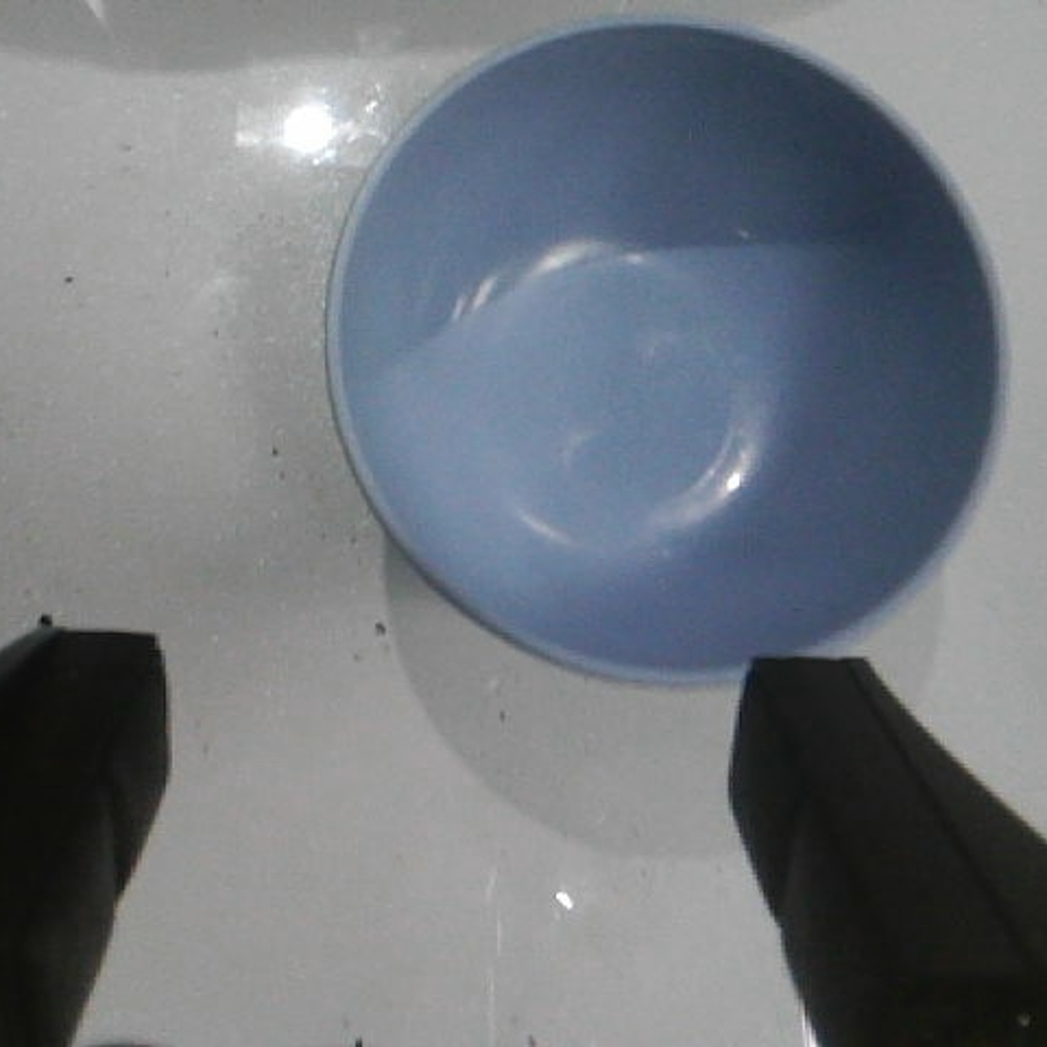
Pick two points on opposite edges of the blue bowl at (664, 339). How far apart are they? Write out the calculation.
Real span ≈ 13.4 cm
Edge pixels: (347, 452), (976, 243)
Span in pixels = √((976 − 347)² + (452 − 243)²) = 663 px
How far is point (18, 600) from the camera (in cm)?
25.5
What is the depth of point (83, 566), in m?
0.257
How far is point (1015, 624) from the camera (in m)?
0.260
